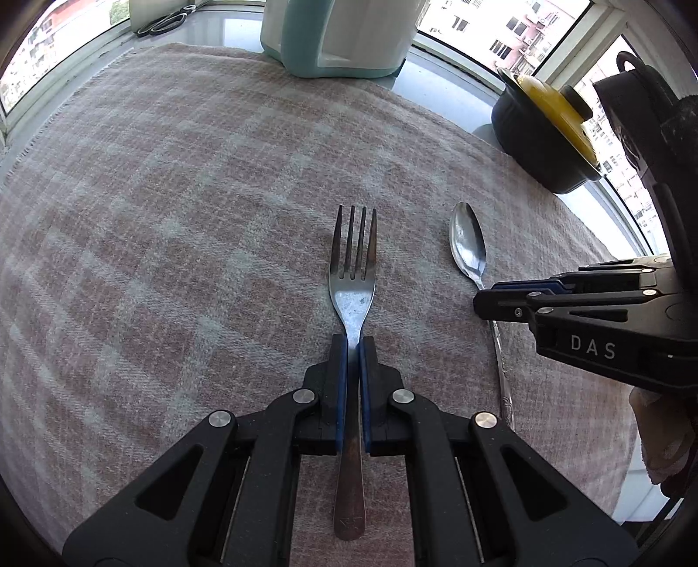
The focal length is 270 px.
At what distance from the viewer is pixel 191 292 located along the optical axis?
0.12 m

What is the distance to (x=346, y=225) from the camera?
0.15m

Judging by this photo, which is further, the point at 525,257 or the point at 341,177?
the point at 525,257

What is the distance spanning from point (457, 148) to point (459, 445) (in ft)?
0.78

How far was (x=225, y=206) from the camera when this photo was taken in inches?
5.35

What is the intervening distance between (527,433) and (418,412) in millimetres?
143

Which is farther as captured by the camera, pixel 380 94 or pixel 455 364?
pixel 380 94

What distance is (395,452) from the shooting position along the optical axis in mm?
67

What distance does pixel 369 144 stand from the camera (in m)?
0.18

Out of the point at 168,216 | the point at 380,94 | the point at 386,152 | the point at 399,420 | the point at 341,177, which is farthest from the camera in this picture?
the point at 380,94

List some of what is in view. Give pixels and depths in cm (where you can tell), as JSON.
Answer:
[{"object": "pink-and-grey checked woven cloth", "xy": [174, 218], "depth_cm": 12.5}, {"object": "flat steel fork", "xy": [354, 280], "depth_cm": 13.8}, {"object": "yellow lid", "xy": [556, 104]}]

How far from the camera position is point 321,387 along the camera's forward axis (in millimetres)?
85

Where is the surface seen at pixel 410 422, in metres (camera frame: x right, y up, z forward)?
(0.018, -0.043, 0.069)

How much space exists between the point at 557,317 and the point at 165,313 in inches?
6.59

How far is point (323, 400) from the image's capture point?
3.10 inches

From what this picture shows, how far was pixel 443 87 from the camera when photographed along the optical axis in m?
0.28

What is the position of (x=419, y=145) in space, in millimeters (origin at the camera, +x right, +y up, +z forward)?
(58, 107, 199)

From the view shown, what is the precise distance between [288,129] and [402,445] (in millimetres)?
194
